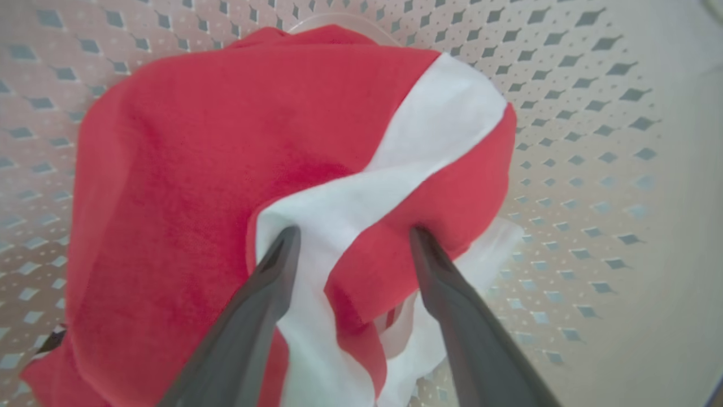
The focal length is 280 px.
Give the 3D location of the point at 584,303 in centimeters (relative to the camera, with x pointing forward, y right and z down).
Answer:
(11.2, 9.4, 4.5)

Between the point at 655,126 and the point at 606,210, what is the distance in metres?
0.04

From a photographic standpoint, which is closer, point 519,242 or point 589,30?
point 589,30

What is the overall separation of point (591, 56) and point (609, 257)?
8.2 cm

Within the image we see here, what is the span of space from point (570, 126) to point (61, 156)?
224 millimetres

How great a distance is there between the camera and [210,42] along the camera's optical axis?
13.6 centimetres

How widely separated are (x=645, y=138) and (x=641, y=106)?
0.51 inches

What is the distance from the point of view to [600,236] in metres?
0.12

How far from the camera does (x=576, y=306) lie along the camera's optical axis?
114 millimetres

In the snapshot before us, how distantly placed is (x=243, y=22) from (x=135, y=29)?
2.11 inches

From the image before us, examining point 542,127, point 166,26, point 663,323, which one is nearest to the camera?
point 663,323

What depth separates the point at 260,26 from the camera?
0.15 m

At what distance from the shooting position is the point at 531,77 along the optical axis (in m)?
0.12

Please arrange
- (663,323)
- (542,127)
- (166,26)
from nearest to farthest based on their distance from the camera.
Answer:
(663,323) → (166,26) → (542,127)

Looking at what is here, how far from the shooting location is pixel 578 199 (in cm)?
13.0

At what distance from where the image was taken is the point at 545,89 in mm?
123

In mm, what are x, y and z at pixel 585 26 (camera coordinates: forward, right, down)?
(96, 82, -62)

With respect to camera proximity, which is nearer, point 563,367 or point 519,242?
point 563,367

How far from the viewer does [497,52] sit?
0.413 ft

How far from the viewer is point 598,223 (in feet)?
0.39

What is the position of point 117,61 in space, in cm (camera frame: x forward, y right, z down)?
(10.4, -9.7, -5.3)

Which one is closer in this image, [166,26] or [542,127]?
[166,26]

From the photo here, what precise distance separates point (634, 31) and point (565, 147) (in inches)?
2.16
